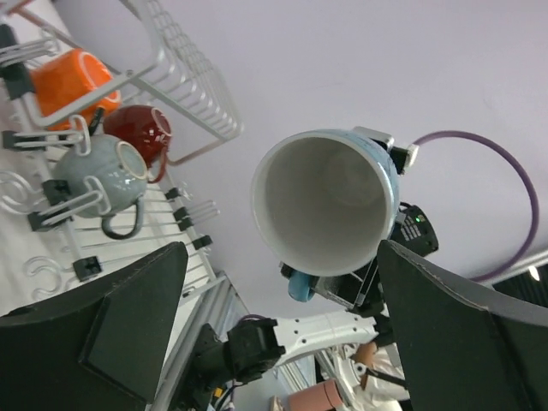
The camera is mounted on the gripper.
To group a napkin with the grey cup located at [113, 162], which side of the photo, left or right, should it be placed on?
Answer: left
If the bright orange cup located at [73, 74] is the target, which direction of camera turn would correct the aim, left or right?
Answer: left
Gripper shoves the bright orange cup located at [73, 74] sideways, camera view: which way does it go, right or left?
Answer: left
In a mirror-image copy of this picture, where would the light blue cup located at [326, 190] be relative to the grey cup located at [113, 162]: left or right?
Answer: left
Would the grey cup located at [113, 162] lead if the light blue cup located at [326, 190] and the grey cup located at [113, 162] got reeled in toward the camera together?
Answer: no
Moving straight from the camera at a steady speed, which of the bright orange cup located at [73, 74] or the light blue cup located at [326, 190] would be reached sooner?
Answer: the light blue cup
